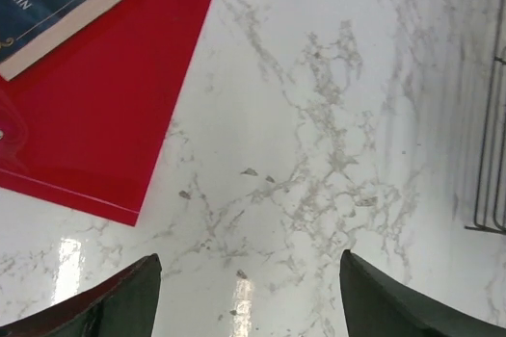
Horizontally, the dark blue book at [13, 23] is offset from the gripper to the left.
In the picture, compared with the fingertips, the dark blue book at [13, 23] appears higher.
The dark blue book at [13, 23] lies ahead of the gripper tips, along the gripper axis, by 19.7 centimeters.
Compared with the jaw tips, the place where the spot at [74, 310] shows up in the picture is lower.
